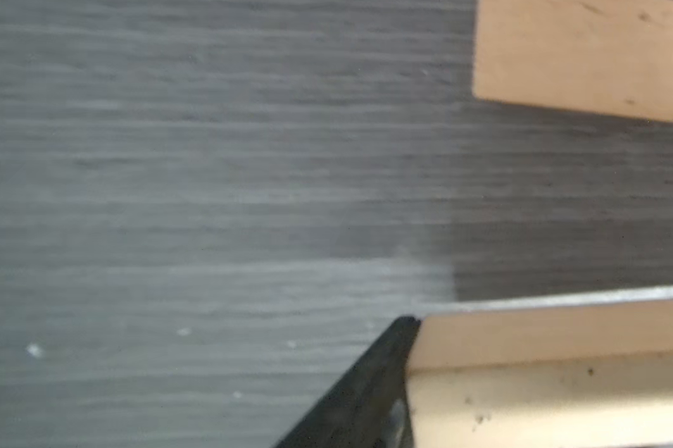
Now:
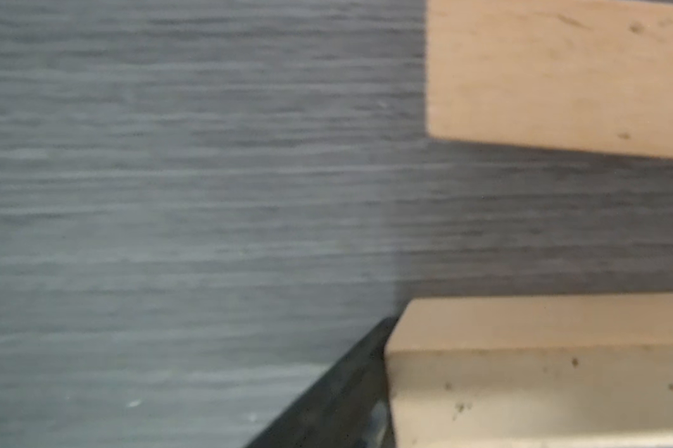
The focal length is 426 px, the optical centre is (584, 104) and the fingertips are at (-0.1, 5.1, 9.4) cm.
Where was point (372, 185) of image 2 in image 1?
[411, 141]
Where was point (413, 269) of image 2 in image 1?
[442, 214]
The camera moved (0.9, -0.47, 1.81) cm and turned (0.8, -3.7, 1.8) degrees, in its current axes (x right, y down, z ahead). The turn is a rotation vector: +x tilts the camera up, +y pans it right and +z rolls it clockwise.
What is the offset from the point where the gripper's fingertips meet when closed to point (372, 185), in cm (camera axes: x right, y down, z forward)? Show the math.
Match in image 1: (411, 141)
Lens distortion: small
Corrected for the turn = (411, 141) rotated by (-0.8, 3.7, -1.8) degrees = (443, 151)
Disparity in x = 443 - 372 = 71 px
Pixels from centre = 443 - 584 = -141 px
Depth = (focal length × move right - pixels from centre × move ahead) / disparity = (426 × 0.9 - (-141) × 1.81) / 71 = (383.4 - (-255.21)) / 71 = 638.61 / 71 = 9.0 cm
Right of the camera = (x - centre x) × depth / focal length = (372 - 584) × 9.0 / 426 = -4.5 cm
Down from the camera = (y - centre y) × depth / focal length = (185 - 104) × 9.0 / 426 = 1.7 cm
From the fingertips = (right, down, depth) - fingertips = (-4.5, 1.7, 9.0) - (-0.1, 5.1, 9.4) = (-4.4, -3.4, -0.4) cm
Between the fingers? no
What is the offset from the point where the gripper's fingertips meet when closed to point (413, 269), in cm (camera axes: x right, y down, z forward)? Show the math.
Match in image 1: (442, 214)
Lens distortion: small
Corrected for the turn = (442, 214) rotated by (-0.8, 3.7, -1.8) degrees = (475, 222)
Disparity in x = 475 - 413 = 62 px
Pixels from centre = 475 - 584 = -109 px
Depth = (focal length × move right - pixels from centre × move ahead) / disparity = (426 × 0.9 - (-109) × 1.81) / 62 = (383.4 - (-197.29)) / 62 = 580.69 / 62 = 9.4 cm
Right of the camera ≈ -3.8 cm
Down from the camera ≈ 3.4 cm
From the fingertips = (right, down, depth) - fingertips = (-3.8, 3.4, 9.4) - (-0.1, 5.1, 9.4) = (-3.7, -1.7, 0.0) cm
Between the fingers? maybe
